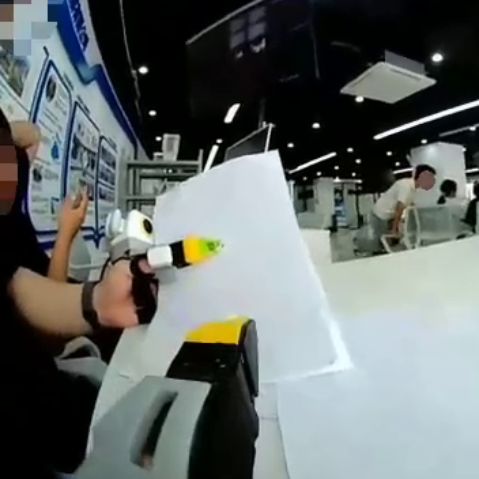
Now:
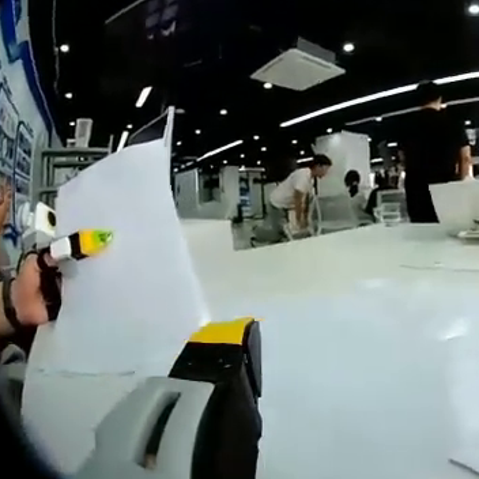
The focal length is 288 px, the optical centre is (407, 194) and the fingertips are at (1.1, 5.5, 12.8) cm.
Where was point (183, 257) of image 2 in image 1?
[304, 267]
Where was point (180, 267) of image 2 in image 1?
[299, 277]
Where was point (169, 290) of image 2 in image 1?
[286, 302]
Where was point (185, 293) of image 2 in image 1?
[305, 303]
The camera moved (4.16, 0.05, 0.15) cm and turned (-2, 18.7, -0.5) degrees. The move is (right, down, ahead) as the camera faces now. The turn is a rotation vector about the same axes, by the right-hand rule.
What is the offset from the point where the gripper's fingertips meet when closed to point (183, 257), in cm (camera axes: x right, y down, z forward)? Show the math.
Same point in image 1: (304, 267)
Lens distortion: too large to triangulate
Estimated depth ≈ 21.4 cm
Right of the camera ≈ -22.1 cm
Down from the camera ≈ 6.2 cm
From the fingertips = (right, down, depth) − fingertips = (-22.1, 6.2, 21.4) − (1.1, 5.5, 12.8) = (-23.2, 0.7, 8.6) cm
Would closing now pinch that exact spot? no
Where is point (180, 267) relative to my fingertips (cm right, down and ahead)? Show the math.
Same point in image 1: (299, 277)
Lens distortion: too large to triangulate
Estimated depth ≈ 20.6 cm
Right of the camera ≈ -21.9 cm
Down from the camera ≈ 7.0 cm
From the fingertips = (right, down, depth) − fingertips = (-21.9, 7.0, 20.6) − (1.1, 5.5, 12.8) = (-23.0, 1.5, 7.8) cm
Would closing now pinch that exact spot? no
